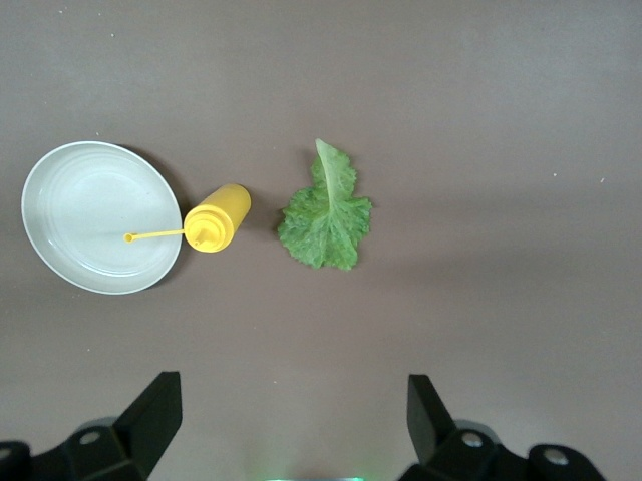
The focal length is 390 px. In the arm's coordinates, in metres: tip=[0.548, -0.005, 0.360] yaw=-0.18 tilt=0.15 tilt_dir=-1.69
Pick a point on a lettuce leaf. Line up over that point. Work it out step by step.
Lettuce leaf: at (325, 215)
Spot straight below the gripper: (309, 218)
Error right in the image ~ 0.021 m
Error up in the image ~ 0.003 m
Image right, in the arm's axes = (cos(yaw), sin(yaw)) = (cos(-0.18), sin(-0.18)) = (0.984, -0.179)
Image up, in the arm's axes = (-sin(yaw), cos(yaw)) = (0.179, 0.984)
Move = error right * image right + error up * image up = 0.021 * (0.984, -0.179) + 0.003 * (0.179, 0.984) = (0.021, -0.001) m
New position = tip + move = (0.548, -0.005) + (0.021, -0.001) = (0.569, -0.006) m
Length of the move = sqrt(0.021**2 + (-0.001)**2) = 0.021 m
Already lined up (within 0.02 m)? 0.021 >= 0.02, so no
